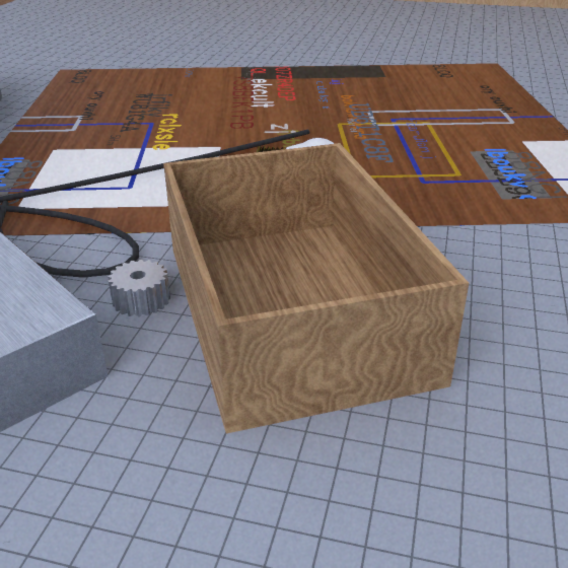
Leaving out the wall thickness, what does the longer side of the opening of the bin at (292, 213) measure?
124 mm

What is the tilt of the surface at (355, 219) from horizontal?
90°

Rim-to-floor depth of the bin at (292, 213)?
45 mm

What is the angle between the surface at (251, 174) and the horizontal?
90°

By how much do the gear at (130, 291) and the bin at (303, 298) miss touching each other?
7 mm

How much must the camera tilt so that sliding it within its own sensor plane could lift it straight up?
34°

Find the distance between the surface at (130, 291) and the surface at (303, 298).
76 mm

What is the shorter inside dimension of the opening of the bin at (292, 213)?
81 mm

